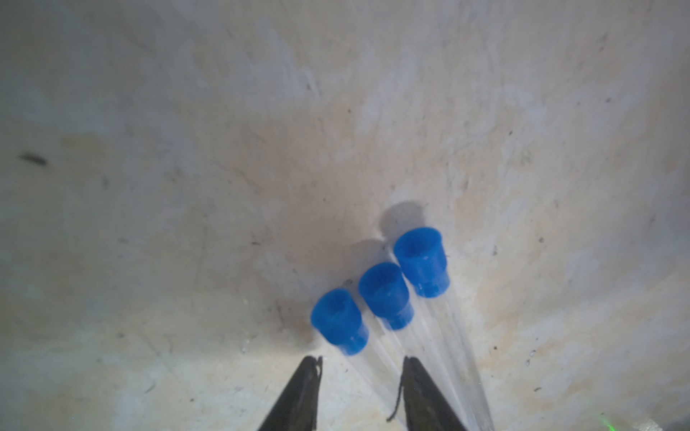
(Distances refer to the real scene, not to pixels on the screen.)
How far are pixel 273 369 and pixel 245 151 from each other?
8.1 centimetres

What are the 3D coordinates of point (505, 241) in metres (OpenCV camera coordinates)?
(0.059, 0.005, 0.094)

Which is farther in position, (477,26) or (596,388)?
(596,388)

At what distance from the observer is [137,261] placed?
7.1 centimetres

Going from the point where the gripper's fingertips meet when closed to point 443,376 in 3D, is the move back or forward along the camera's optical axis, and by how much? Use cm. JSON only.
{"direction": "forward", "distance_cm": 2.6}

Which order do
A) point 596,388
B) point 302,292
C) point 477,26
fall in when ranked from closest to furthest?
point 477,26 < point 302,292 < point 596,388

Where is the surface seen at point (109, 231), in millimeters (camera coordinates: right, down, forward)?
(-67, 1, 67)

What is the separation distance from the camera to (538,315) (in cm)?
11.6

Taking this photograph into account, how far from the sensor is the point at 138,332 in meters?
0.08

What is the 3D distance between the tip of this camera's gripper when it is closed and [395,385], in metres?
0.04

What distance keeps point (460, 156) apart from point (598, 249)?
0.08m

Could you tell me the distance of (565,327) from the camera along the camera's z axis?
0.12m

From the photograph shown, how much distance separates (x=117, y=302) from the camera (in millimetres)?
75

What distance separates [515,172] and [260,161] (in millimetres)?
83

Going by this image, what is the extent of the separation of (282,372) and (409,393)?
52 millimetres

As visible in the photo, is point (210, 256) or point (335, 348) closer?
point (210, 256)

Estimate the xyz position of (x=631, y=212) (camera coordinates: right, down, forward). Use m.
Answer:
(0.116, -0.006, 0.100)

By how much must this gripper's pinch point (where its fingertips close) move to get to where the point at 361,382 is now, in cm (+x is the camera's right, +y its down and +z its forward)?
(0.4, 1.6, 1.7)

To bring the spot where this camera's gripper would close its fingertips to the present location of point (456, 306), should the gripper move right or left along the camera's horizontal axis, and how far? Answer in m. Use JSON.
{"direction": "right", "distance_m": 0.044}

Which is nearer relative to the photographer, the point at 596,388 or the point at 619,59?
the point at 619,59

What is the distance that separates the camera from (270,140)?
2.56 inches

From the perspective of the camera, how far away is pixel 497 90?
7.1cm

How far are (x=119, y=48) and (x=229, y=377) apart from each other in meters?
0.10

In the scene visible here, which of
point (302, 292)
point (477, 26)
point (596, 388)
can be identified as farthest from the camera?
point (596, 388)

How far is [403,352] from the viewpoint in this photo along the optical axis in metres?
0.11

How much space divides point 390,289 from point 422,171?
0.04 m

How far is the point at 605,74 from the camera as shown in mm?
74
